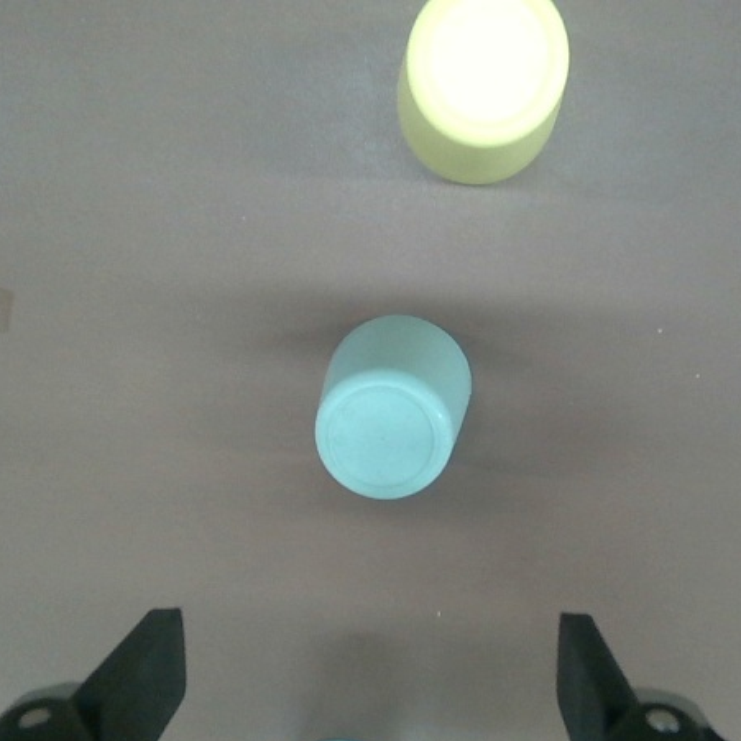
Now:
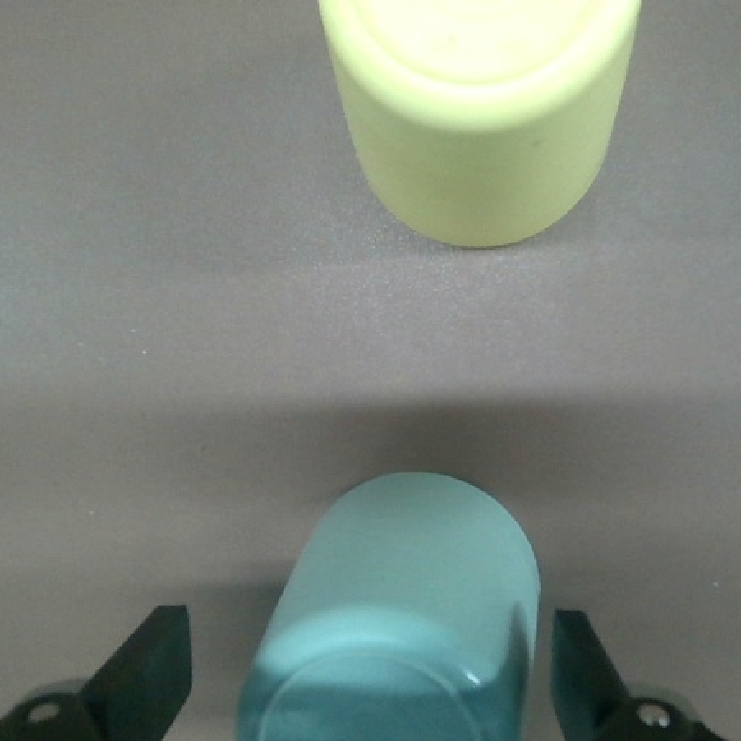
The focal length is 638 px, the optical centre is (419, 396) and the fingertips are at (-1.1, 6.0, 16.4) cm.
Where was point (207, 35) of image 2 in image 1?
[309, 13]
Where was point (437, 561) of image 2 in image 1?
[423, 360]
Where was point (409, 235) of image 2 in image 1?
[423, 169]
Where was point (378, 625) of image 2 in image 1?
[393, 378]
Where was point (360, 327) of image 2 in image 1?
[385, 222]
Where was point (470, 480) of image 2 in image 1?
[442, 325]
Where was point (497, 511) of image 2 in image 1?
[455, 345]
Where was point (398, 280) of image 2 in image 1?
[412, 196]
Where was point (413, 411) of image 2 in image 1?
[412, 279]
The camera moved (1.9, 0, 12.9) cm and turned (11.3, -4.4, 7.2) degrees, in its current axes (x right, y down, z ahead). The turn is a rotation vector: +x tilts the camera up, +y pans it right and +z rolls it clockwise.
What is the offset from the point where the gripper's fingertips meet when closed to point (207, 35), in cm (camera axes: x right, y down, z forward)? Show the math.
Same point in image 1: (309, 13)
Lens distortion: small
With the camera's turn undone = (309, 13) rotated by (-11.3, 4.4, -7.2) degrees = (331, 183)
Parallax in y = 183 − 35 = 148 px
Pixels from centre = 183 − 396 = -213 px
Depth = (focal length × move down − pixels from centre × move ahead) / parallax = (638 × 0 − (-213) × 12.9) / 148 = (0 − (-2747.7)) / 148 = 2747.7 / 148 = 18.6 cm
Right of the camera ≈ -6.3 cm
Down from the camera ≈ -10.7 cm
Offset = (right, down, depth) − fingertips = (-6.3, -10.7, 18.6) − (-1.1, 6.0, 16.4) = (-5.2, -16.7, 2.2) cm
Between the fingers? no
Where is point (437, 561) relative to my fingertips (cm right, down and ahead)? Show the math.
Same point in image 1: (423, 360)
Lens distortion: small
With the camera's turn undone = (423, 360) rotated by (-11.3, 4.4, -7.2) degrees = (476, 483)
Parallax in y = 483 − 561 = -78 px
Pixels from centre = 483 − 396 = 87 px
Depth = (focal length × move down − pixels from centre × move ahead) / parallax = (638 × 0 − 87 × 12.9) / (-78) = (0 − 1122.3) / (-78) = -1122.3 / (-78) = 14.4 cm
Right of the camera = (x − centre x) × depth / focal length = (437 − 419) × 14.4 / 638 = 0.4 cm
Down from the camera = (y − centre y) × depth / focal length = (561 − 396) × 14.4 / 638 = 3.7 cm
Offset = (right, down, depth) − fingertips = (0.4, 3.7, 14.4) − (-1.1, 6.0, 16.4) = (1.5, -2.3, -2.0) cm
Between the fingers? no
